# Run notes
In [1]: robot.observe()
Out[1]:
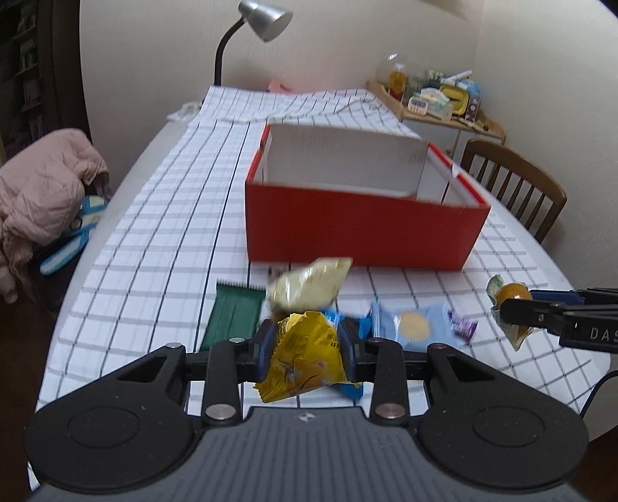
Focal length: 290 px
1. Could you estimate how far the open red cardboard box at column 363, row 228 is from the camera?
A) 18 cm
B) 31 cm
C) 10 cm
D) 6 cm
B) 31 cm
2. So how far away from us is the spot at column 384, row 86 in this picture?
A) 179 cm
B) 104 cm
B) 104 cm
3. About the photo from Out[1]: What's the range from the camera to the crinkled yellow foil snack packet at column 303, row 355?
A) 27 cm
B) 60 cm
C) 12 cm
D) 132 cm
C) 12 cm
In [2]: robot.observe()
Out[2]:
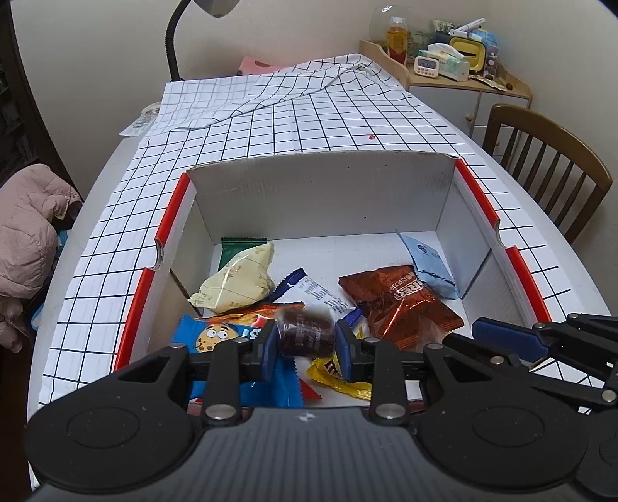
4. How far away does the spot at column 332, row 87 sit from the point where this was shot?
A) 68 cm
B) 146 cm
A) 68 cm
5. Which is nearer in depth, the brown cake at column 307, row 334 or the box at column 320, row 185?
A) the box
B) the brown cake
B) the brown cake
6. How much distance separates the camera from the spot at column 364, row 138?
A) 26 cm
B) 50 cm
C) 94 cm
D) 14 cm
B) 50 cm
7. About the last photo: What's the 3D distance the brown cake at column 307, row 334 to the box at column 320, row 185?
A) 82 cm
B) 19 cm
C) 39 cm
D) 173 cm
B) 19 cm
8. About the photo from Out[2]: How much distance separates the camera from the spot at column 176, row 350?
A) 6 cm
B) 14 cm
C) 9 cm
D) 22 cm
C) 9 cm
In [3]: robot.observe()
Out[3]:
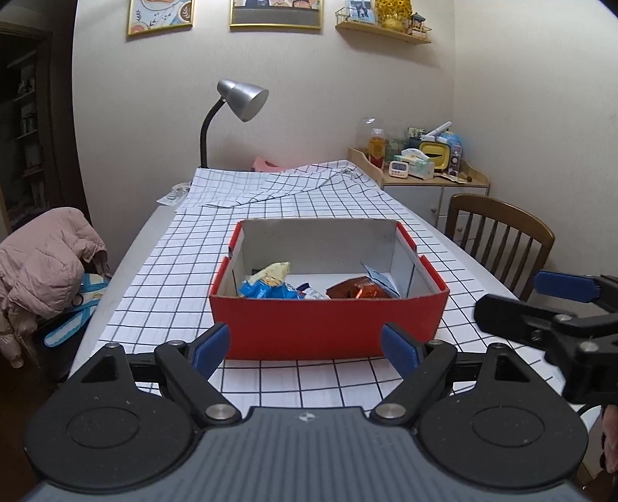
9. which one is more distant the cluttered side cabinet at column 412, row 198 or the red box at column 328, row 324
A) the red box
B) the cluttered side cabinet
B) the cluttered side cabinet
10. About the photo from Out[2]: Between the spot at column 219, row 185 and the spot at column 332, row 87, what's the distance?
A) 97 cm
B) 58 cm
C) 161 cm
B) 58 cm
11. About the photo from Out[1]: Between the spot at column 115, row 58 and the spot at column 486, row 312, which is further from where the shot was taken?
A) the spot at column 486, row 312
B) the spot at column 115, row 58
B) the spot at column 115, row 58
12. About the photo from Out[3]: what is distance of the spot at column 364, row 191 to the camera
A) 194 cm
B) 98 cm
B) 98 cm
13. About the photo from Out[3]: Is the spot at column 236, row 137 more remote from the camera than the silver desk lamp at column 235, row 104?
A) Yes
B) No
A) Yes
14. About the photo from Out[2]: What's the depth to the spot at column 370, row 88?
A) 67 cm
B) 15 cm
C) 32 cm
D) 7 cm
A) 67 cm
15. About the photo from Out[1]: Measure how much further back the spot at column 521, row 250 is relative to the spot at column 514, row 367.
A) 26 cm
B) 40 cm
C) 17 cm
C) 17 cm
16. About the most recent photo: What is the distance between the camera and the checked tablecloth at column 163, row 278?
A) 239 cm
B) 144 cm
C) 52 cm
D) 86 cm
C) 52 cm
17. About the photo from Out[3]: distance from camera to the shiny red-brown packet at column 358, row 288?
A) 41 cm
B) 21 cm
A) 41 cm
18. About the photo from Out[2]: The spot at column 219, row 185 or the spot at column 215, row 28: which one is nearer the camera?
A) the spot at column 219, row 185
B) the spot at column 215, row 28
A) the spot at column 219, row 185
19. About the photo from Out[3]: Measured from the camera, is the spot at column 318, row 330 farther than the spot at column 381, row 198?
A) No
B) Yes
A) No
